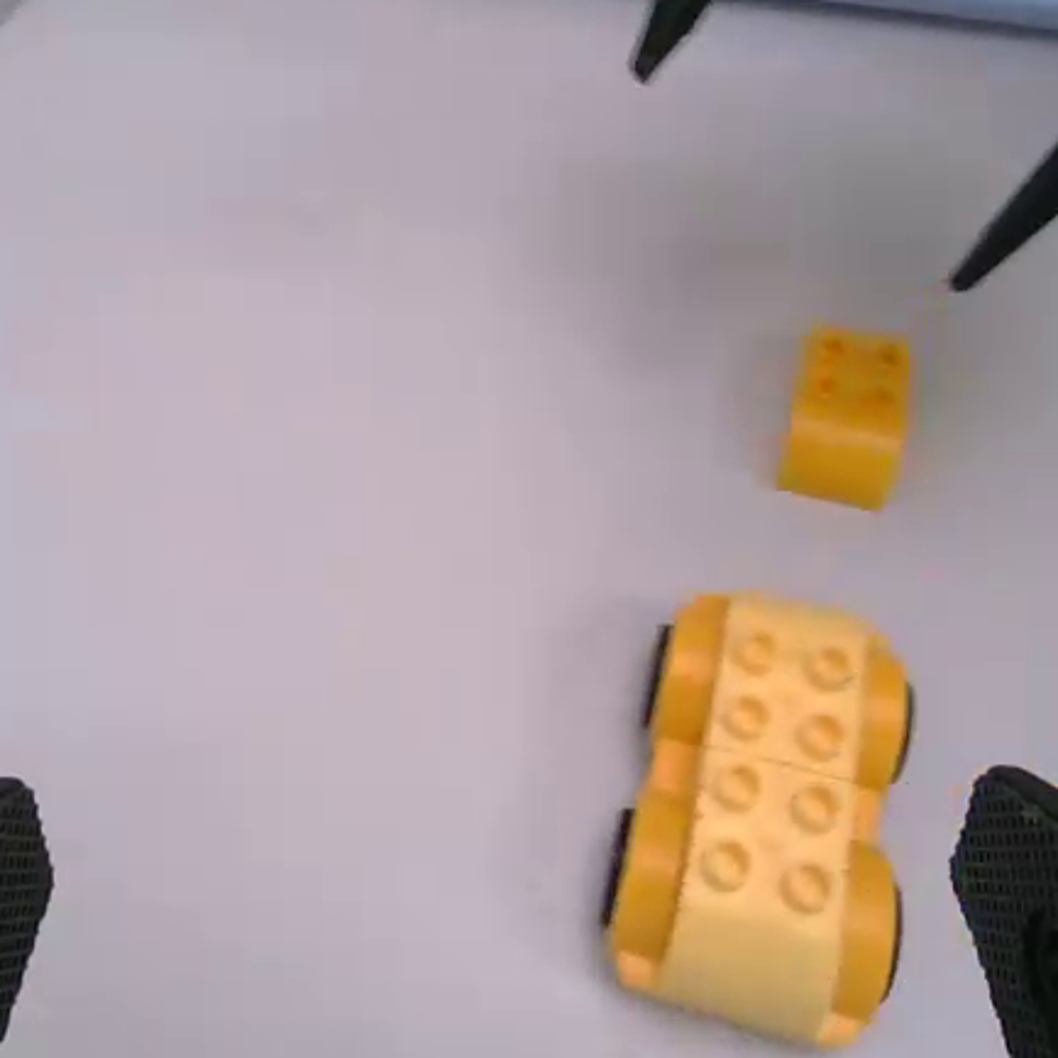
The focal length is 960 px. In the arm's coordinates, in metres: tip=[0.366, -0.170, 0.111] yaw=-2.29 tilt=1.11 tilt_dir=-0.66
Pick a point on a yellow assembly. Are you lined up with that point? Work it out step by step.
Yellow assembly: pixel (753, 910)
Spot straight below the gripper: (572, 1027)
Offset right in the picture ≈ 0.037 m
Offset up in the picture ≈ 0.015 m
Picture right, in the arm's axes = (cos(yaw), sin(yaw)) = (cos(-2.29), sin(-2.29)) = (-0.659, -0.752)
Picture up, in the arm's axes = (-sin(yaw), cos(yaw)) = (0.752, -0.659)
Move = offset right × picture right + offset up × picture up = 0.037 × (-0.659, -0.752) + 0.015 × (0.752, -0.659) = (-0.013, -0.038) m
New position = tip + move = (0.366, -0.170) + (-0.013, -0.038) = (0.353, -0.208) m
Distance to move = √((-0.013)² + (-0.038)²) = 0.040 m
Lined up (within 0.02 m)? 0.040 ≥ 0.02, so no
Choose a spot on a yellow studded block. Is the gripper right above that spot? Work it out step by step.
Yellow studded block: pixel (846, 441)
Spot straight below the gripper: (572, 1027)
Offset right in the picture ≈ 0.085 m
Offset up in the picture ≈ 0.142 m
Picture right, in the arm's axes = (cos(yaw), sin(yaw)) = (cos(-2.29), sin(-2.29)) = (-0.659, -0.752)
Picture up, in the arm's axes = (-sin(yaw), cos(yaw)) = (0.752, -0.659)
Move = offset right × picture right + offset up × picture up = 0.085 × (-0.659, -0.752) + 0.142 × (0.752, -0.659) = (0.051, -0.157) m
New position = tip + move = (0.366, -0.170) + (0.051, -0.157) = (0.417, -0.327) m
Distance to move = √(0.051² + (-0.157)²) = 0.165 m
Lined up (within 0.02 m)? 0.165 ≥ 0.02, so no
